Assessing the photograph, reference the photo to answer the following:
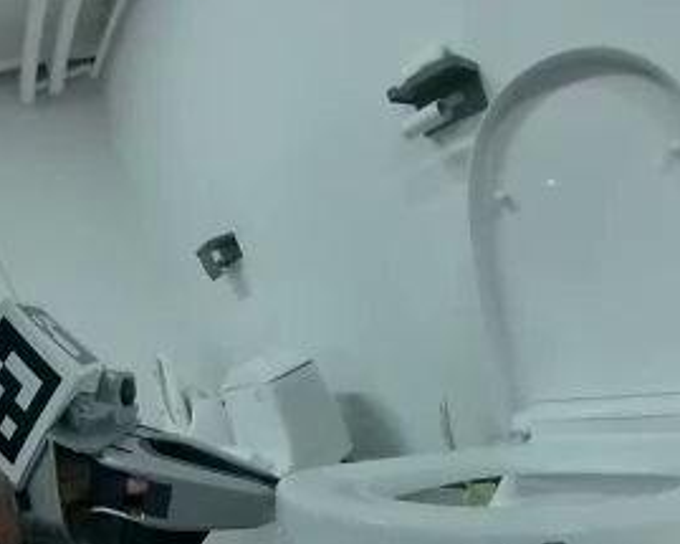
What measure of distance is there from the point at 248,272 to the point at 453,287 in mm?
925

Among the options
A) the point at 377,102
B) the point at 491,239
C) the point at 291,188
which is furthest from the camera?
the point at 291,188

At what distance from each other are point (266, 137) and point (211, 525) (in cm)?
124.8

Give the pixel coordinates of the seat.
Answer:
(471, 474)

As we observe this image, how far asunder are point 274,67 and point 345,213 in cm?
50.9

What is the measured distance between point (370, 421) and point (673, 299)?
1128mm

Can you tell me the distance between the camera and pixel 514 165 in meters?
0.526

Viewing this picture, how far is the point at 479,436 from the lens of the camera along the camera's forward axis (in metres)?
0.969

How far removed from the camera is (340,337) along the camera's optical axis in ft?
4.230

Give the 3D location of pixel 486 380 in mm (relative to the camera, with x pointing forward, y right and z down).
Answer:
(898, 356, 272)

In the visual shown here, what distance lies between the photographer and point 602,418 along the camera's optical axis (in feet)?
1.337

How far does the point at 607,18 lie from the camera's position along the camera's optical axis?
0.525m

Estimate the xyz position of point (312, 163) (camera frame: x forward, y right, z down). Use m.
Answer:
(1.172, -0.086, -0.305)

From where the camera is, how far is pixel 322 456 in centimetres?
106.4

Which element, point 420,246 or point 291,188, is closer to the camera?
point 420,246

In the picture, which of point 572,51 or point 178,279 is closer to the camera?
point 572,51

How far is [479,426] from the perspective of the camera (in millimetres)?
957

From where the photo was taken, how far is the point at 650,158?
1.232 feet
